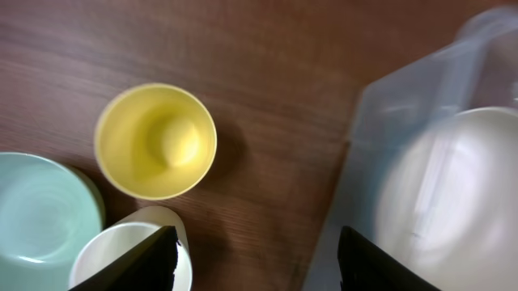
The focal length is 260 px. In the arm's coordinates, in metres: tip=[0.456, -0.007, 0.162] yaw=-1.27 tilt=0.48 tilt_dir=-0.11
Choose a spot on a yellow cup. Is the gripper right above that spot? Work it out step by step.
Yellow cup: pixel (155, 130)
Going straight down, the gripper lands at: (223, 175)
Offset right in the picture ≈ -0.065 m
Offset up in the picture ≈ 0.044 m
Picture right, in the arm's axes = (cos(yaw), sin(yaw)) = (cos(-1.27), sin(-1.27)) = (0.296, -0.955)
Picture up, in the arm's axes = (-sin(yaw), cos(yaw)) = (0.955, 0.296)
Move = offset right × picture right + offset up × picture up = -0.065 × (0.296, -0.955) + 0.044 × (0.955, 0.296) = (0.023, 0.075) m
Goal = tip + move = (0.456, -0.007) + (0.023, 0.075) = (0.479, 0.068) m
Length of the move = √(0.023² + 0.075²) = 0.078 m
Lined up (within 0.02 m)? 0.078 ≥ 0.02, so no
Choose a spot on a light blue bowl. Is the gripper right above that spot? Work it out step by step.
Light blue bowl: pixel (51, 201)
Going straight down, the gripper lands at: (223, 175)
Offset right in the picture ≈ -0.154 m
Offset up in the picture ≈ -0.021 m
Picture right, in the arm's axes = (cos(yaw), sin(yaw)) = (cos(-1.27), sin(-1.27)) = (0.296, -0.955)
Picture up, in the arm's axes = (-sin(yaw), cos(yaw)) = (0.955, 0.296)
Move = offset right × picture right + offset up × picture up = -0.154 × (0.296, -0.955) + (-0.021) × (0.955, 0.296) = (-0.066, 0.141) m
Goal = tip + move = (0.456, -0.007) + (-0.066, 0.141) = (0.390, 0.134) m
Length of the move = √((-0.066)² + 0.141²) = 0.156 m
Lined up (within 0.02 m)? 0.156 ≥ 0.02, so no
